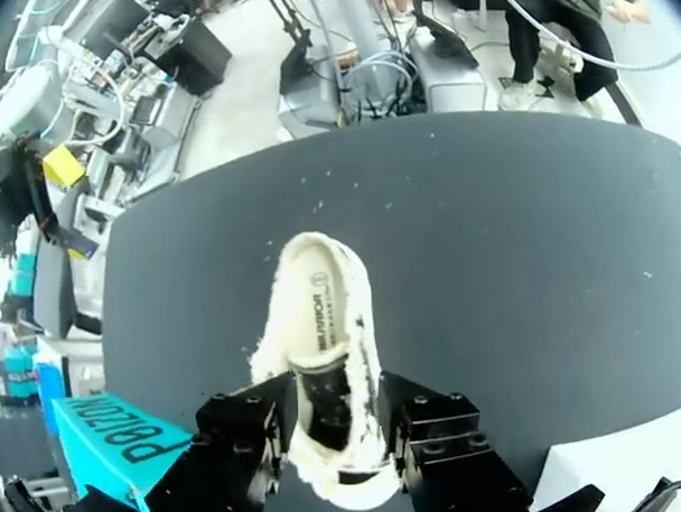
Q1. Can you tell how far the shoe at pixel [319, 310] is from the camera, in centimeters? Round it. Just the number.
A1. 24

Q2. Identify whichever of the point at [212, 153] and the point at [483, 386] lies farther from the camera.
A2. point at [212, 153]

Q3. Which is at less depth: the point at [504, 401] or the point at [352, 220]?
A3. point at [504, 401]

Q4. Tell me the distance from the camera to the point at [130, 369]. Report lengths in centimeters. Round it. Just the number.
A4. 36

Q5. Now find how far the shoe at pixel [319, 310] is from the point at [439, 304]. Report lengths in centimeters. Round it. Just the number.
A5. 11

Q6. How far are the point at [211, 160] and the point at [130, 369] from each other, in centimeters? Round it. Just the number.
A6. 140

